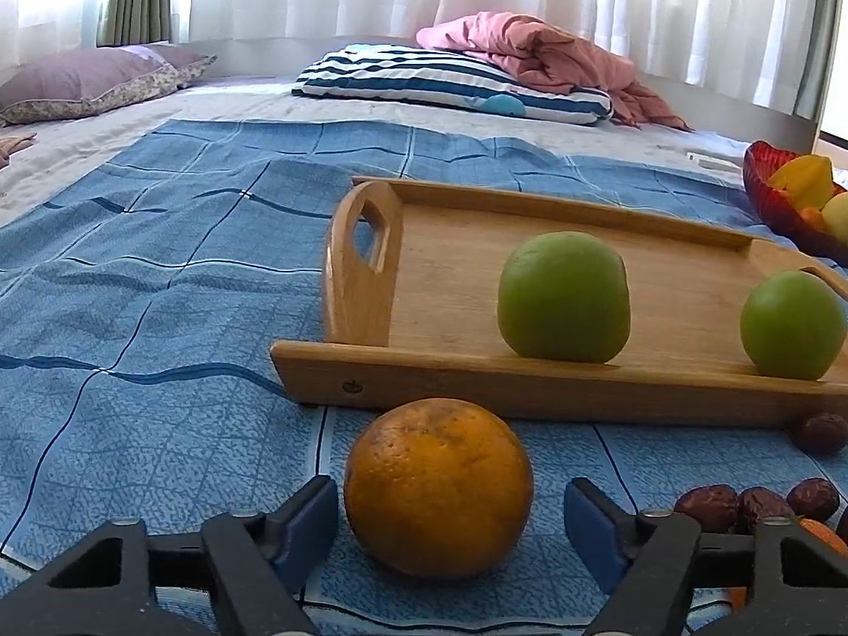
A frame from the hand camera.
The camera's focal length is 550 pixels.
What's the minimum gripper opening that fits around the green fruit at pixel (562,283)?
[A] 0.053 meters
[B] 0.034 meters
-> [A] 0.053 meters
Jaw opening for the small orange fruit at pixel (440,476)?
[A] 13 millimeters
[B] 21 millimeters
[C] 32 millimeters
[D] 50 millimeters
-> [D] 50 millimeters
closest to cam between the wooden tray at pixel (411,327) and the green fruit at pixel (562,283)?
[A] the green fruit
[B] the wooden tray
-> [A] the green fruit
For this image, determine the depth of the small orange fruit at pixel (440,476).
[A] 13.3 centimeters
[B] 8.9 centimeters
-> [A] 13.3 centimeters
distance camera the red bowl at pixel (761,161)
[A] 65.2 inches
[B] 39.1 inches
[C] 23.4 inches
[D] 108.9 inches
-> [C] 23.4 inches
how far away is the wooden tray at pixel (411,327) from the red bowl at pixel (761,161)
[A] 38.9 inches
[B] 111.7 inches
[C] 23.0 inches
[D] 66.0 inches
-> [C] 23.0 inches
